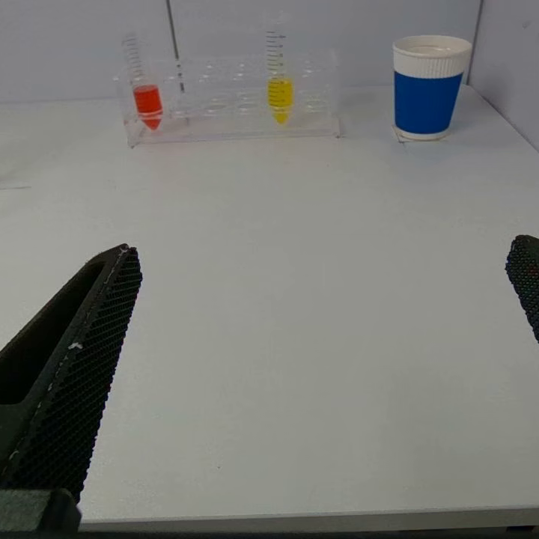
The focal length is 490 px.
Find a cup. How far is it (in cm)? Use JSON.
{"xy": [430, 57], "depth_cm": 46.1}
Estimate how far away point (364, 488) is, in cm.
22.1
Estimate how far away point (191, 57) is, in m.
0.654
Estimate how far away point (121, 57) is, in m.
0.653
